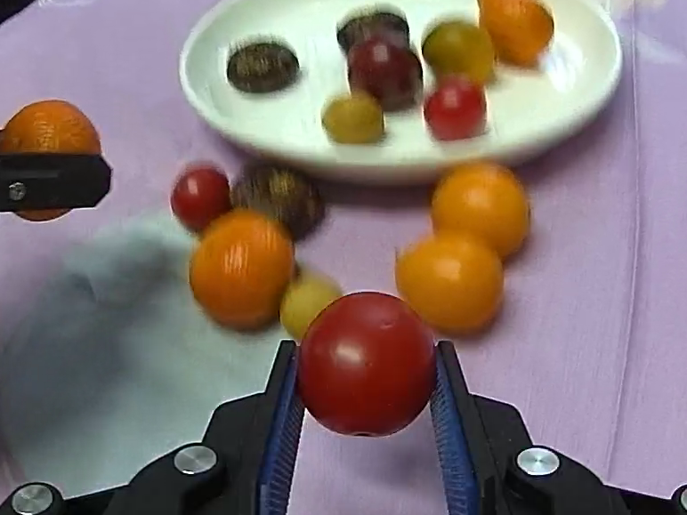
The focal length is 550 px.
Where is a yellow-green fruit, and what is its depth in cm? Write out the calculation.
Location: (456, 48)
Opposite edges: (423, 44), (495, 57)
Size in the image = sqrt((495 - 423)^2 + (57 - 44)^2) = 73 px
True size: about 4.0 cm
Depth = focal length * true size / size in the image = 550 * 4.0 / 73 = 30.1 cm
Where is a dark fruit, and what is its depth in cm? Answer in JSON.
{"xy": [258, 68], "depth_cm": 29.6}
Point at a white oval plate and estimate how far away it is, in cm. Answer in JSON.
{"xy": [298, 8], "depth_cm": 37.8}
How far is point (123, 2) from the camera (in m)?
0.483
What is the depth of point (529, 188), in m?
0.245
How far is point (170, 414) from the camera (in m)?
0.184
